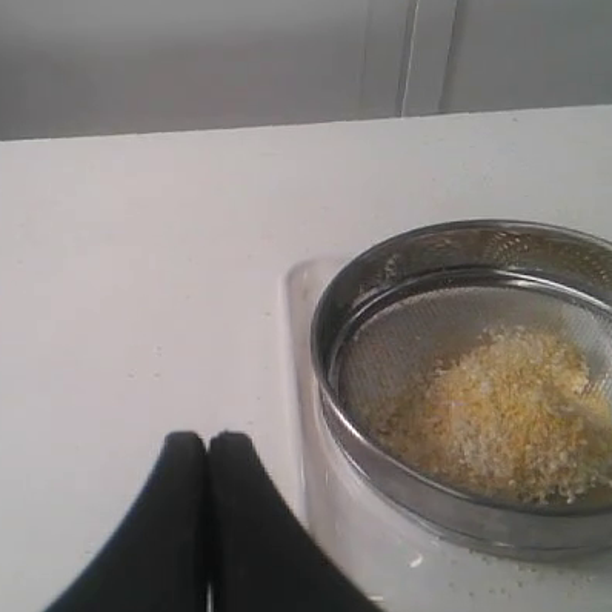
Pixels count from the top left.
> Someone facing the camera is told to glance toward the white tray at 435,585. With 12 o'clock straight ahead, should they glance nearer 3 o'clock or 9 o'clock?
9 o'clock
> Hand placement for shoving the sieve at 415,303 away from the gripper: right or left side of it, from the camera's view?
left
